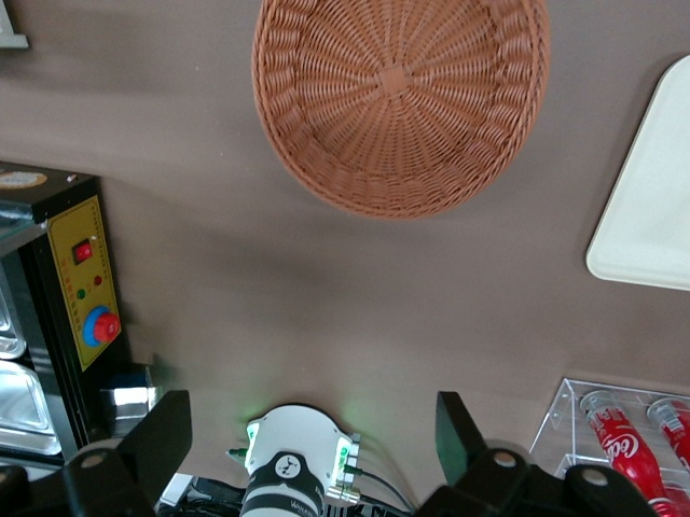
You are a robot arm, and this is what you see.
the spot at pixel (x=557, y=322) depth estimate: 0.593 metres
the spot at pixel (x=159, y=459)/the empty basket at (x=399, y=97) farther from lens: The empty basket at (x=399, y=97)
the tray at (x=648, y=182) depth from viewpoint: 0.485 metres
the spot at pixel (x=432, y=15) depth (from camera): 0.428 metres
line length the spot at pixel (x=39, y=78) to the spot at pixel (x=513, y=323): 0.700 metres
